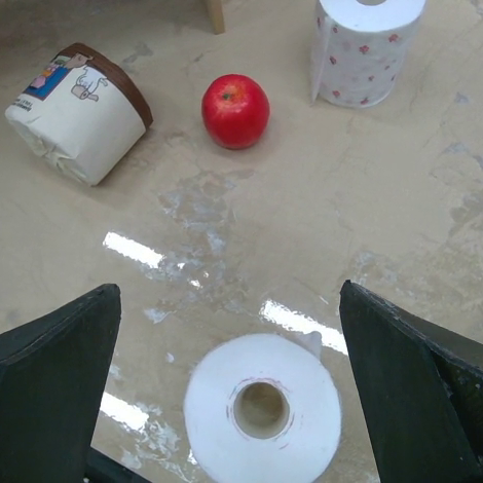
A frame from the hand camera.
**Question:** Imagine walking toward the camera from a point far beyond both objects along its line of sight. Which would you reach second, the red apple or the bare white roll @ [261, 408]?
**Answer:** the bare white roll

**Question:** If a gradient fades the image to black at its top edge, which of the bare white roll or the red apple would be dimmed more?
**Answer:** the red apple

